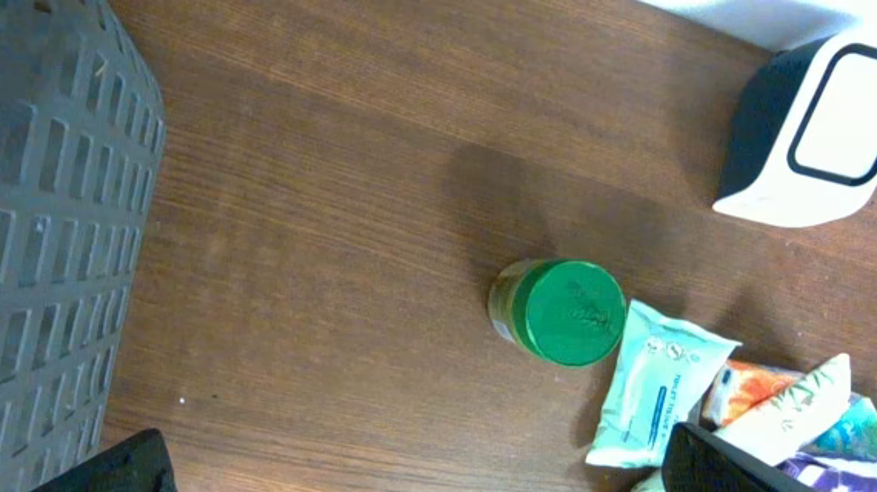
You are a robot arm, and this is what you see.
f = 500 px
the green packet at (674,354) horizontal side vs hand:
Right.
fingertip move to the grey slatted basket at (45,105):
5.3 inches left, 2.0 inches up, 4.6 inches forward.
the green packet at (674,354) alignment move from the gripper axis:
7.5 inches right, 5.7 inches down.
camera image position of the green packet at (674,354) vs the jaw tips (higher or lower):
Higher.
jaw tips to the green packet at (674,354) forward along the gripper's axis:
9.5 inches.
